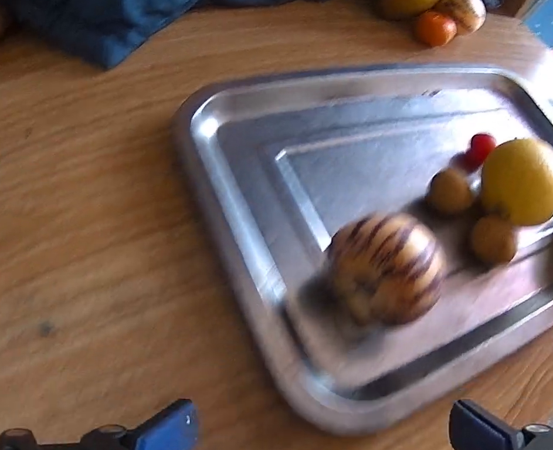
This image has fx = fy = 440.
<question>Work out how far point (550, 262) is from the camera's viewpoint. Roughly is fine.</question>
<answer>244 millimeters</answer>
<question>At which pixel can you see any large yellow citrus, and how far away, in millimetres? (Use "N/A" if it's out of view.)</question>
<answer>(523, 180), 216 millimeters</answer>
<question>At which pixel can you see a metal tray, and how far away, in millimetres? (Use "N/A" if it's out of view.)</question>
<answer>(227, 197), 215 millimeters</answer>
